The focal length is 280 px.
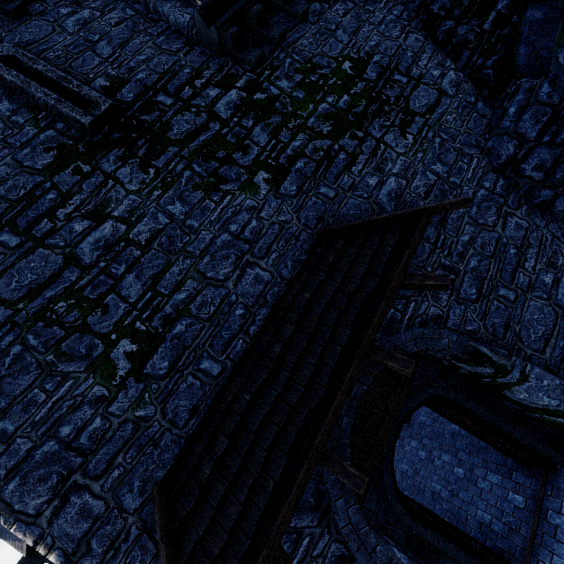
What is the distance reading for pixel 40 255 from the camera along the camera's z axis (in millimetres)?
4180

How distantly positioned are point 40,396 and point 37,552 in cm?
874

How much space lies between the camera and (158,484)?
342cm

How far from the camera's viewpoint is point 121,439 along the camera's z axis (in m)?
3.58

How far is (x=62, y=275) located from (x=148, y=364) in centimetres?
186

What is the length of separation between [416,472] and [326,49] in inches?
427

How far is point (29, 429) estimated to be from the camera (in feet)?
11.5

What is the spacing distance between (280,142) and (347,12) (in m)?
4.27

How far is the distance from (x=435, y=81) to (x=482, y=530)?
30.3 ft

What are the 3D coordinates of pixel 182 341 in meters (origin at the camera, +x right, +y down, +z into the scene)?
(-1.41, 0.85, 4.02)

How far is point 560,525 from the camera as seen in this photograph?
4379mm

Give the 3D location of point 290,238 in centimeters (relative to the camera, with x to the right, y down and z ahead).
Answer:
(14, -73, 469)

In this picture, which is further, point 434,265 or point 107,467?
point 434,265

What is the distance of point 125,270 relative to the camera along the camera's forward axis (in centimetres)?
424

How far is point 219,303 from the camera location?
4238 mm

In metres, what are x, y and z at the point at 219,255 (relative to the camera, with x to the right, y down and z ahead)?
(-0.99, -0.43, 4.47)

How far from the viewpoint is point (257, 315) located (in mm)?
4242

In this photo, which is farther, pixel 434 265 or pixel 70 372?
pixel 434 265

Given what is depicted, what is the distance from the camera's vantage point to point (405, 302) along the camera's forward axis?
4.55 meters

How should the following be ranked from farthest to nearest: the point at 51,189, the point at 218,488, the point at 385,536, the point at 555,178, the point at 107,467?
the point at 555,178
the point at 51,189
the point at 385,536
the point at 107,467
the point at 218,488

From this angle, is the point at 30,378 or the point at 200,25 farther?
the point at 200,25

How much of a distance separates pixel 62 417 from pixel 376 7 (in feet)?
33.8

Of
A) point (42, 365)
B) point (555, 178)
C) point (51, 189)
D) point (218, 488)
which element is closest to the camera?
point (218, 488)
